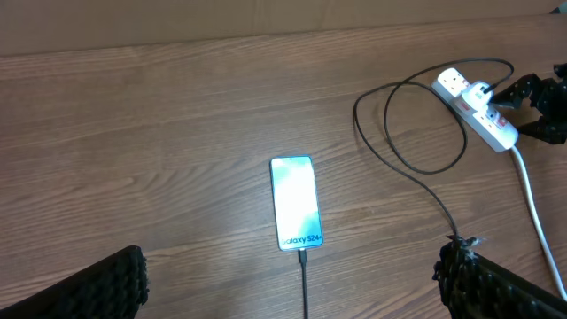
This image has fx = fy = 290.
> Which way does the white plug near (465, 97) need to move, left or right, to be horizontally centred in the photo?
left
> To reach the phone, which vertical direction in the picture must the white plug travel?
down
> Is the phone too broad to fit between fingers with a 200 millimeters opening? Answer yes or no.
no
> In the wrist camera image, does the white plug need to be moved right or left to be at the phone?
left
